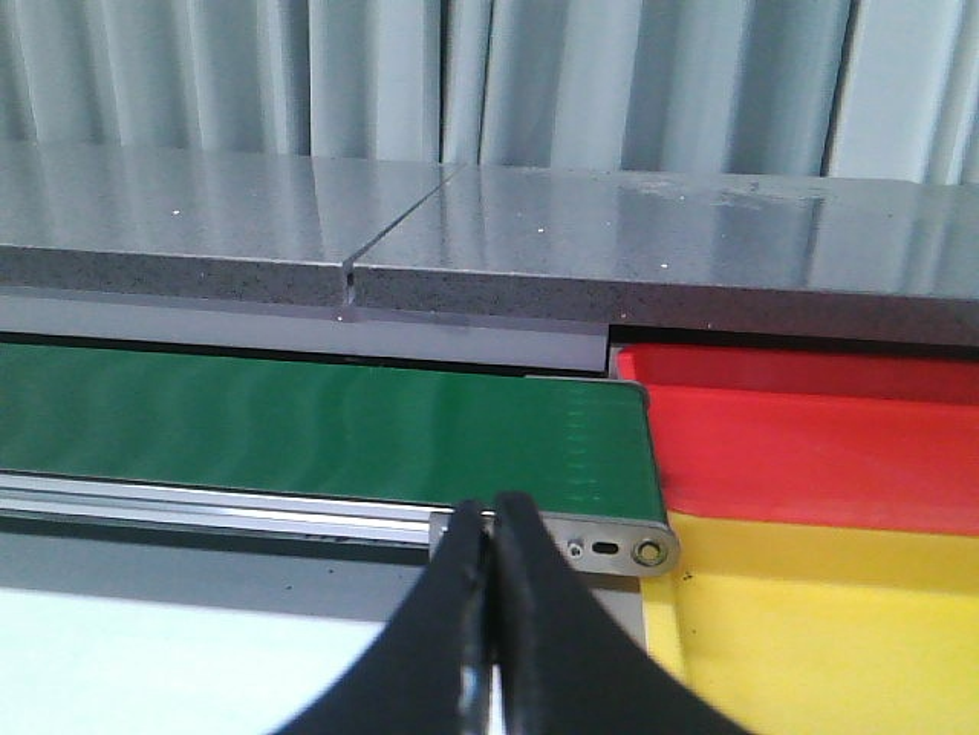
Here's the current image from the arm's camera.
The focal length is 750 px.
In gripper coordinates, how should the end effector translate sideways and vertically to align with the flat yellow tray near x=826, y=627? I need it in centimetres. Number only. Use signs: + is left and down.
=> [-16.4, 18.8]
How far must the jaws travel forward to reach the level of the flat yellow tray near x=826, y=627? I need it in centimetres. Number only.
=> 20.6
